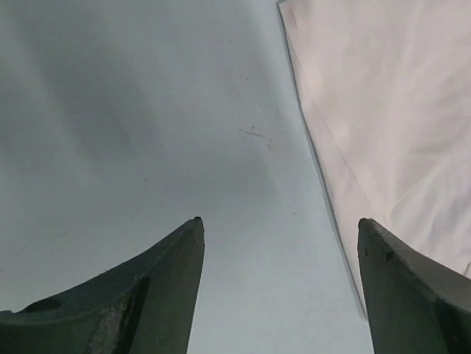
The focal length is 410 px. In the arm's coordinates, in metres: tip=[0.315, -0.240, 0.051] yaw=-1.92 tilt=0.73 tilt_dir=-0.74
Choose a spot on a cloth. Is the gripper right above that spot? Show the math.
Cloth: at (453, 53)
Spot straight below the gripper: (251, 195)
Error right in the image ≈ 0.105 m
Error up in the image ≈ 0.063 m
Image right, in the arm's axes = (cos(yaw), sin(yaw)) = (cos(-1.92), sin(-1.92)) = (-0.342, -0.940)
Image up, in the arm's axes = (-sin(yaw), cos(yaw)) = (0.940, -0.342)
Move = error right × image right + error up × image up = 0.105 × (-0.342, -0.940) + 0.063 × (0.940, -0.342) = (0.023, -0.120) m
Target = tip + move = (0.315, -0.240) + (0.023, -0.120) = (0.338, -0.360) m
Distance to move = √(0.023² + (-0.120)²) = 0.122 m
Lined up (within 0.02 m)? 0.122 ≥ 0.02, so no
